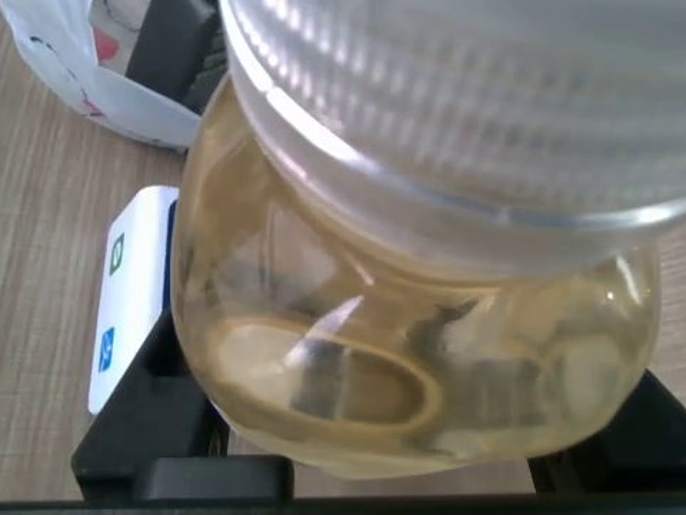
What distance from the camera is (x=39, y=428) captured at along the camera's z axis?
18.0 centimetres

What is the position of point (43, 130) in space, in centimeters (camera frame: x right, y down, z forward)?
(-14.7, -6.2, 22.0)

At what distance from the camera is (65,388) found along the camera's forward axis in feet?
0.621

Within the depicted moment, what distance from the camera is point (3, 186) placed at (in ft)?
0.656

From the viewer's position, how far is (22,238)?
198 mm

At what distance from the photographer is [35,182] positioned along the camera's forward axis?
0.210 metres

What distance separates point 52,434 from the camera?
181 mm

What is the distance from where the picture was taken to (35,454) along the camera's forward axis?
0.176 metres

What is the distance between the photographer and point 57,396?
0.612 ft

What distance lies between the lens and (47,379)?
0.187m
